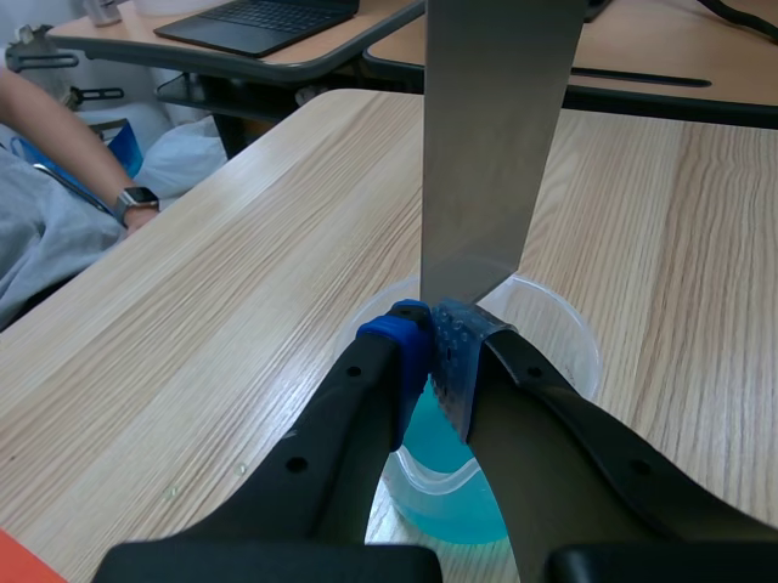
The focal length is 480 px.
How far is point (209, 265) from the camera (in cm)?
36.3
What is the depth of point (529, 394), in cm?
8.3
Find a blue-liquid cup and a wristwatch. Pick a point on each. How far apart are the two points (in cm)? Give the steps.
Blue-liquid cup: pixel (430, 504), depth ~ 17.9 cm
Wristwatch: pixel (136, 197), depth ~ 70.0 cm
Gap across the image ~ 45.4 cm
Depth gap = 70.0 - 17.9 = 52.1 cm
Distance = sqrt(gap across the image**2 + depth gap**2) = sqrt(45.4**2 + 52.1**2) = 69.1 cm
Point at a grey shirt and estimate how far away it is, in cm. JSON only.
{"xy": [55, 233], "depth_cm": 57.8}
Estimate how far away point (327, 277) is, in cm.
33.9
